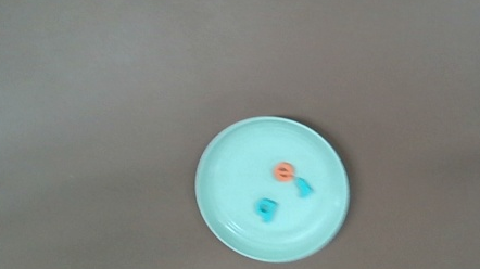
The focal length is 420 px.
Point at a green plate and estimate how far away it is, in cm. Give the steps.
Pixel: (269, 218)
Opposite edges: (196, 189), (348, 189)
Size in pixels = 348 - 196 = 152 px
Physical size ≈ 19.8 cm
Depth = focal length × physical size / size in pixels = 420 × 19.8 / 152 = 54.7 cm
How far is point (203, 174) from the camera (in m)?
0.552
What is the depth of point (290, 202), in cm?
56.4
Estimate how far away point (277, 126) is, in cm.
53.4
